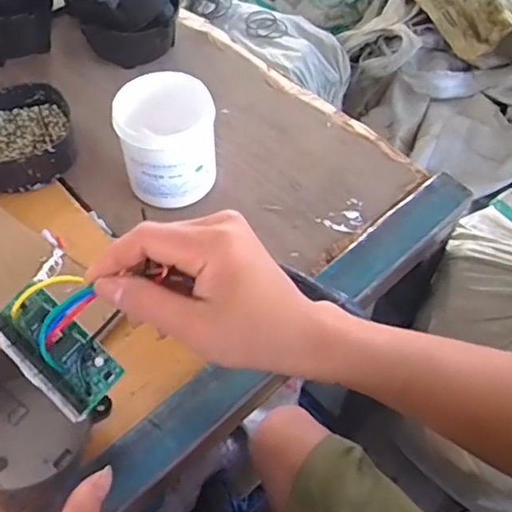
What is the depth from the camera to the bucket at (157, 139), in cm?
57.6
